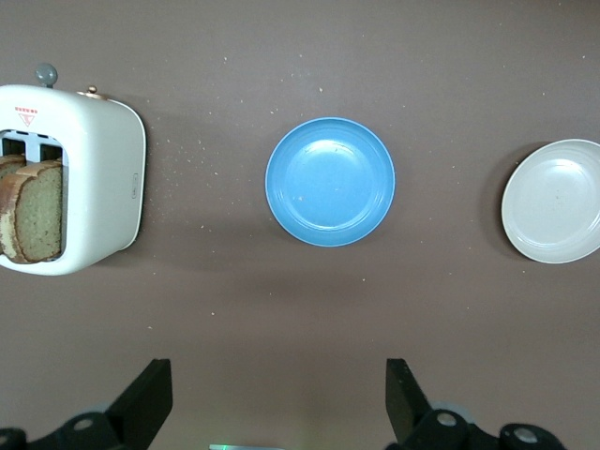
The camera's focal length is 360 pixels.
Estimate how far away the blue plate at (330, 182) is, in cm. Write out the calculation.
Real size ≈ 19.8 cm
Opposite edges: (265, 181), (394, 181)
Size in the image = 394 - 265 = 129 px
Distance from the camera = focal length * real size / size in the image = 360 * 19.8 / 129 = 55.3 cm
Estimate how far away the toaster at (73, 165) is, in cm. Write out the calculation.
Real size ≈ 21.4 cm
Opposite edges: (73, 92), (73, 271)
Size in the image = 271 - 92 = 179 px
Distance from the camera = focal length * real size / size in the image = 360 * 21.4 / 179 = 43.0 cm
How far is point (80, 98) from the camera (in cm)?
42.5
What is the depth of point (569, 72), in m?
0.547
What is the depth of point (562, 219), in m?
0.589
